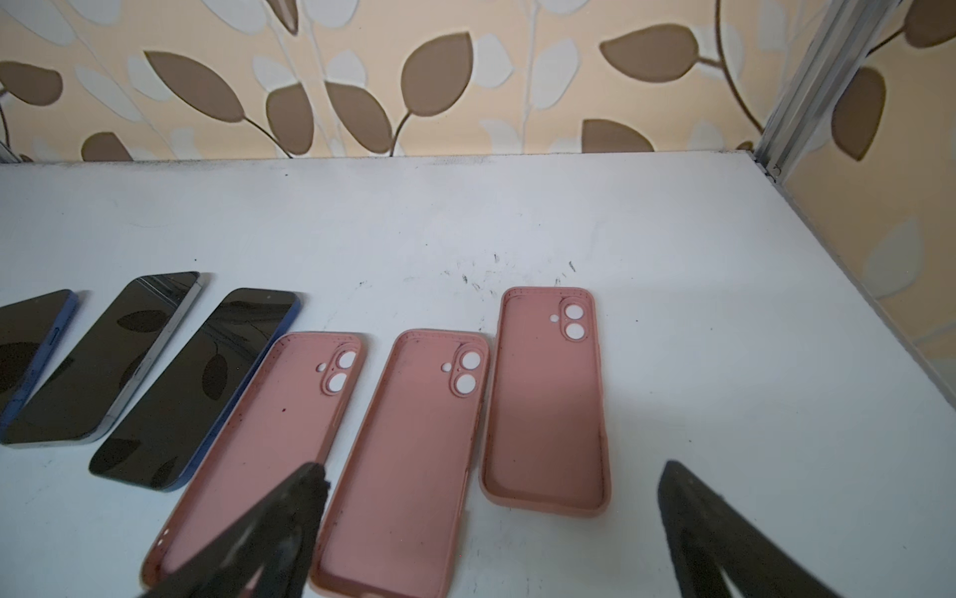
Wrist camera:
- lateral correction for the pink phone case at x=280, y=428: left
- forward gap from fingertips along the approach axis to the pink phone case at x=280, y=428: 4.1 in
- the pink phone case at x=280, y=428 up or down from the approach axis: down
